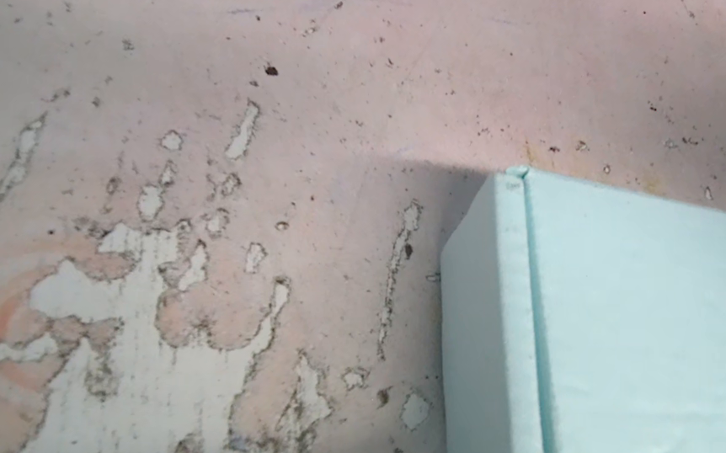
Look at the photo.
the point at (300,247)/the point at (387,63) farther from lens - the point at (387,63)
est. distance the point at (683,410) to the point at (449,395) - 2.2 inches
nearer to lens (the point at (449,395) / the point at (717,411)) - the point at (717,411)
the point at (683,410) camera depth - 3.9 inches
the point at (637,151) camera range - 7.4 inches
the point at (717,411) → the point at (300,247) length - 4.1 inches
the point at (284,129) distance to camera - 6.4 inches
